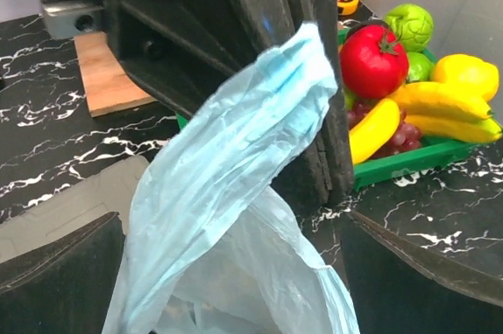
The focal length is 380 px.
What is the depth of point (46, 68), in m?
0.601
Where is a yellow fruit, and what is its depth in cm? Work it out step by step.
Pixel: (460, 68)
Opposite edges: (437, 62), (498, 85)
Apparent span = sqrt((498 - 437)**2 + (85 - 62)**2) = 65 px
True span ~ 7.2 cm
Depth = focal length * true span / apparent span = 380 * 7.2 / 65 = 42.1 cm
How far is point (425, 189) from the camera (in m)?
0.476
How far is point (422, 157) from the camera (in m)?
0.431
